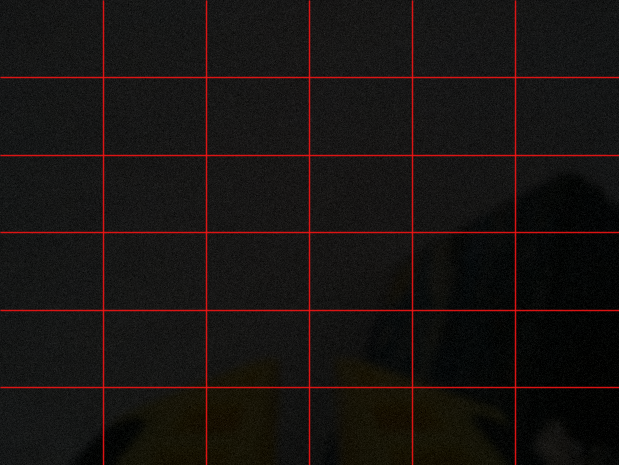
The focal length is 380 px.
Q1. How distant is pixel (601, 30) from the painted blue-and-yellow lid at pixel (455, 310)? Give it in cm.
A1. Roughly 55.5 cm in a straight line.

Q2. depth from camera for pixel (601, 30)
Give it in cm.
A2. The depth is 51.7 cm.

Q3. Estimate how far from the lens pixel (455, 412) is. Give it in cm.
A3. Somewhere near 6.4 cm.

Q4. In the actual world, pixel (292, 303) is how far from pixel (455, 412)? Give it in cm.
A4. About 24.1 cm.

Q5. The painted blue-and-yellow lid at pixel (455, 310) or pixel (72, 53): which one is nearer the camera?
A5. the painted blue-and-yellow lid at pixel (455, 310)

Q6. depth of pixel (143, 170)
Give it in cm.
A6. It's roughly 31.3 cm from the lens.

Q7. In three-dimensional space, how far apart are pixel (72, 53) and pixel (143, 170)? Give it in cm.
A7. ~13.4 cm

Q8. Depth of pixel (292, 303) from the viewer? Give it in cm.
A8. Roughly 30.1 cm.

